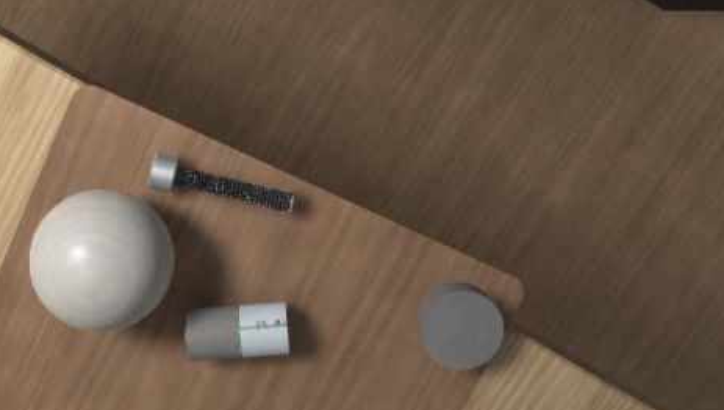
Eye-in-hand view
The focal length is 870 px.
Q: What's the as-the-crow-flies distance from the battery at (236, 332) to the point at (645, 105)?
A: 32.3 inches
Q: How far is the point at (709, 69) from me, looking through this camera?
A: 43.7 inches
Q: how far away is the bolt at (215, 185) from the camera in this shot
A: 16.5 inches
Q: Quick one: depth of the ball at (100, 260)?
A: 14.5 inches
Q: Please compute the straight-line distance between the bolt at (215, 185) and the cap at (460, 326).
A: 5.6 inches
